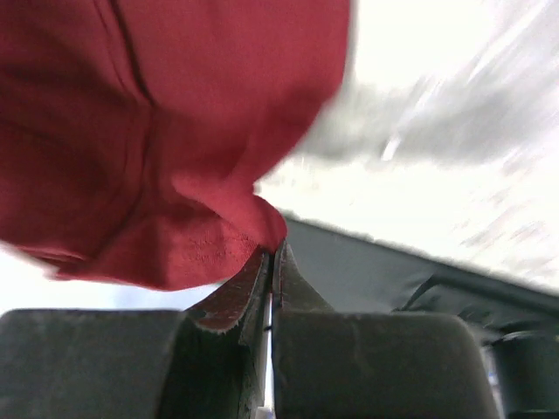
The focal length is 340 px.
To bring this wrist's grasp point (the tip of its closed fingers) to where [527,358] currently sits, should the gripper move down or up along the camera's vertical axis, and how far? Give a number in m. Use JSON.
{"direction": "down", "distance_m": 0.084}

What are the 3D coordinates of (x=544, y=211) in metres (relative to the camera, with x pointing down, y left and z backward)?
(0.002, -0.141, -0.185)

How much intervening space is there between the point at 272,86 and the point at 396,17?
0.215ft

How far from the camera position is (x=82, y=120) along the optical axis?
0.651 ft

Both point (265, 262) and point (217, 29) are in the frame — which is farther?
point (217, 29)

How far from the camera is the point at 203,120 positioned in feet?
0.663

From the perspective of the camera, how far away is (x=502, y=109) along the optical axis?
15.0cm

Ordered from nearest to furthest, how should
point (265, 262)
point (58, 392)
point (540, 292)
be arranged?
1. point (58, 392)
2. point (265, 262)
3. point (540, 292)

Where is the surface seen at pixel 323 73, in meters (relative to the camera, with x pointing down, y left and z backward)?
(-0.062, -0.017, -0.157)

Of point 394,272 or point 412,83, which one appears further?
point 394,272

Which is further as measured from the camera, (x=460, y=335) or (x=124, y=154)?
(x=124, y=154)

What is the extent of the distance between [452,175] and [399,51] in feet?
0.246

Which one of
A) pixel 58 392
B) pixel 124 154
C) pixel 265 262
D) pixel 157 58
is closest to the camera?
pixel 58 392

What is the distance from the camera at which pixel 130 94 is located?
0.200m

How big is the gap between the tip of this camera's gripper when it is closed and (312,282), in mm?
151

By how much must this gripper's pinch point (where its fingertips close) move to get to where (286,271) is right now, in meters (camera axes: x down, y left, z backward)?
(0.002, -0.005, 0.042)

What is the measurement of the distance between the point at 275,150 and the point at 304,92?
40mm

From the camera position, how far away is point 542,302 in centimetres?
23.8

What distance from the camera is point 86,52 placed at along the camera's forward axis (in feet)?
0.601

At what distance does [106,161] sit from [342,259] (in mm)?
172

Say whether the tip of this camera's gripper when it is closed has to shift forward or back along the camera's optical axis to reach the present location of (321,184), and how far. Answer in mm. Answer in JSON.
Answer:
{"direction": "forward", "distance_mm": 58}

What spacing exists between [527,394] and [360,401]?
0.862 ft

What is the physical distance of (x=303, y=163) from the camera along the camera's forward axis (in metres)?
0.198

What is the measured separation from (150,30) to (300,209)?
0.131m

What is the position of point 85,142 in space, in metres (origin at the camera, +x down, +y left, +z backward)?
(-0.038, 0.117, -0.197)

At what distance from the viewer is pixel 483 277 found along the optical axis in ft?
0.779

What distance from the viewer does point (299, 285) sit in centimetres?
9.5
